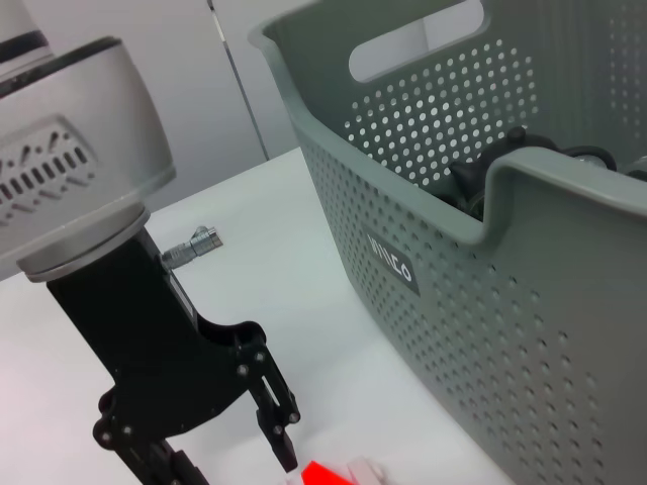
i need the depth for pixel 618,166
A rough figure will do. around 48 cm
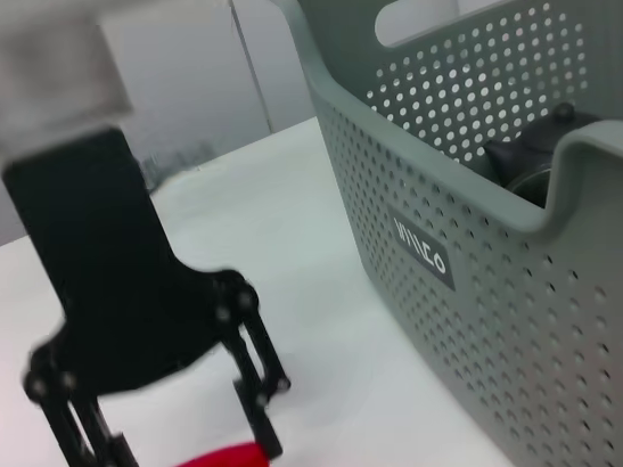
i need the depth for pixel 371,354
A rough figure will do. around 40 cm
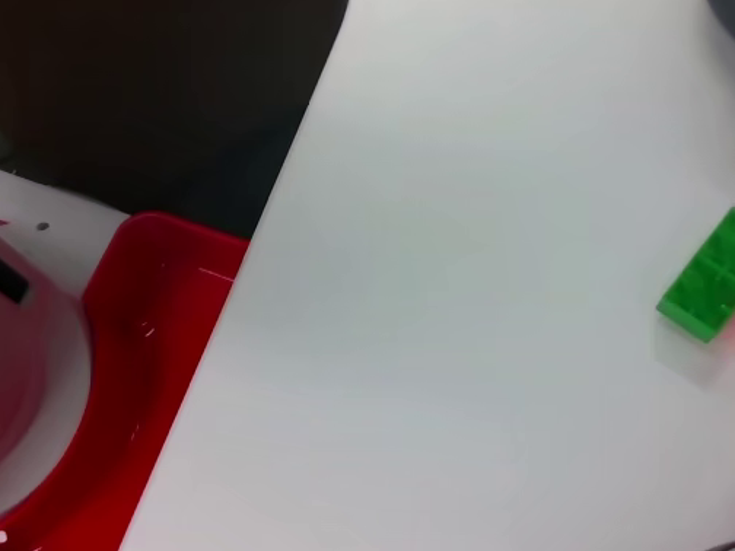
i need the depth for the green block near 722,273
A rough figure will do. around 22 cm
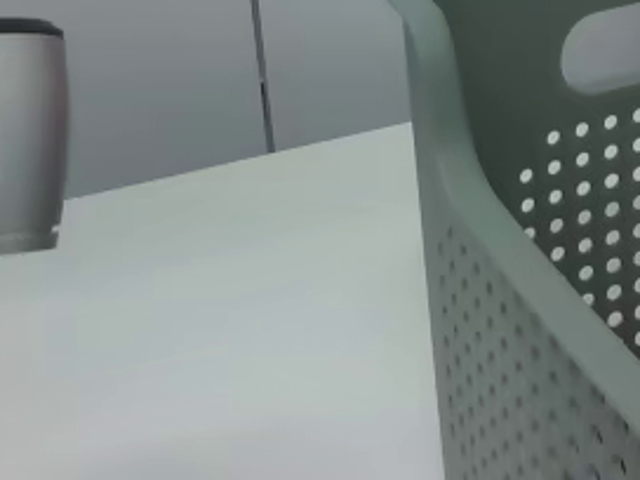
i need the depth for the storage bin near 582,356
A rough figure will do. around 28 cm
